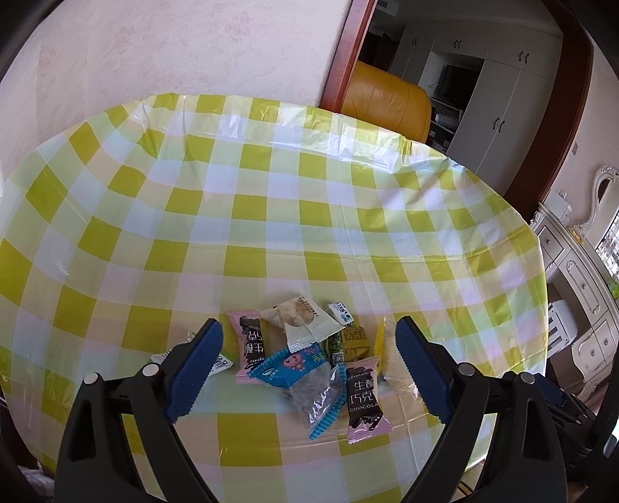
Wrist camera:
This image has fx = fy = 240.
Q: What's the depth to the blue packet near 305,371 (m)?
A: 0.191 meters
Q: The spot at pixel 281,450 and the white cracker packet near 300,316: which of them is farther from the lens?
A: The white cracker packet near 300,316
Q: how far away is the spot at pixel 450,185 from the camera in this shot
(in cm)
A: 49.5 centimeters
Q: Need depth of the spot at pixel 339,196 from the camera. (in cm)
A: 44.6 centimeters
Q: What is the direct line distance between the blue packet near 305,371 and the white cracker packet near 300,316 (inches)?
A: 2.5 inches
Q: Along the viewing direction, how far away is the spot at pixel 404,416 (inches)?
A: 8.2 inches
